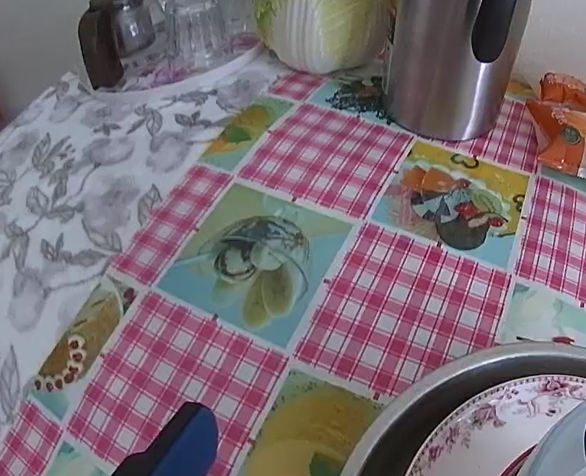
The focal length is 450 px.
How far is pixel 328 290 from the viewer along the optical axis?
1.024ft

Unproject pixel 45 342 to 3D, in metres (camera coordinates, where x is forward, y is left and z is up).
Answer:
(0.307, 0.201, -0.075)

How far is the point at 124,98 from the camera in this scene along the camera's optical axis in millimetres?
483

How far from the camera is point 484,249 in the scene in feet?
1.051

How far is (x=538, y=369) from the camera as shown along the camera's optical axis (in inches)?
8.13

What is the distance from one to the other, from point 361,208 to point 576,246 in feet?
0.602

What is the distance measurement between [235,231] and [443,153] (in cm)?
20.3

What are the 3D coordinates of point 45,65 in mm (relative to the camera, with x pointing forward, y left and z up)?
(984, 679, 454)

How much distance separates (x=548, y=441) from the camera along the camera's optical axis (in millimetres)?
104

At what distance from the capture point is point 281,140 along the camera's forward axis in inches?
16.16

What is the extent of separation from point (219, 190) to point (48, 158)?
0.760ft

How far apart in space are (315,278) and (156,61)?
0.371 m

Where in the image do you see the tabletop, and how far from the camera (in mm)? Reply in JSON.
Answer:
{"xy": [390, 288], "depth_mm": 308}

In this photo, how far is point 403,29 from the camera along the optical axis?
354mm

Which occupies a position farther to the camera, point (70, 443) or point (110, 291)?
point (110, 291)

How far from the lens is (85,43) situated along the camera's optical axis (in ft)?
1.443

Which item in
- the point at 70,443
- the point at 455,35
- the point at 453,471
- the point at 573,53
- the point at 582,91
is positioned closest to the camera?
the point at 453,471

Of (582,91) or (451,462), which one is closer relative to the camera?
(451,462)
